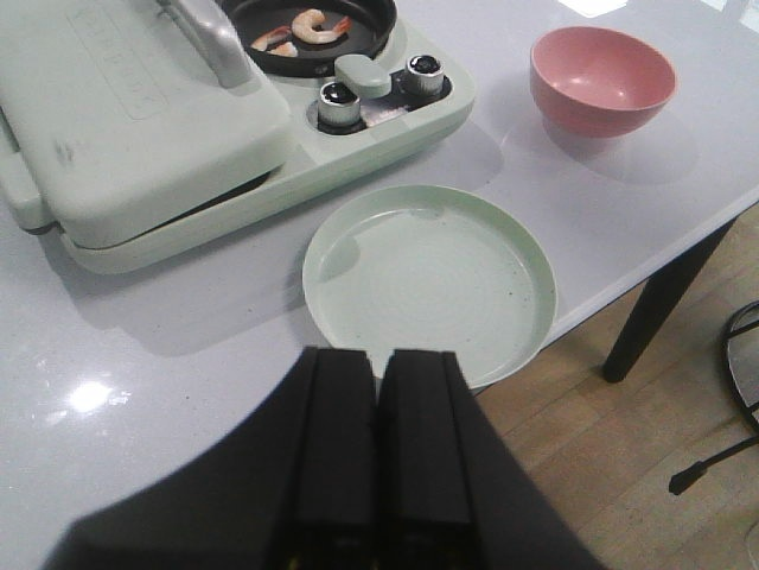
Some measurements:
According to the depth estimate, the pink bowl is 58.5 cm from the camera.
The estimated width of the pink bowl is 13.7 cm.
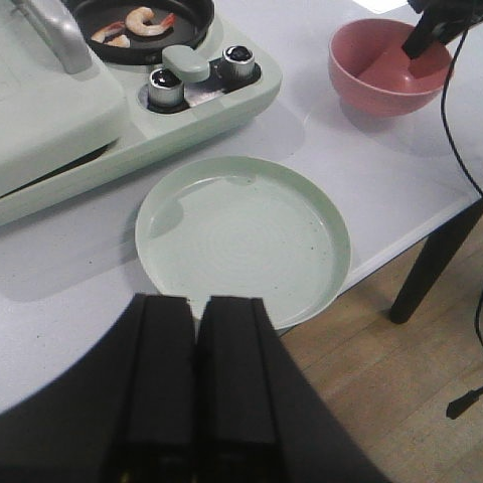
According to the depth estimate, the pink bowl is 56.5 cm from the camera.
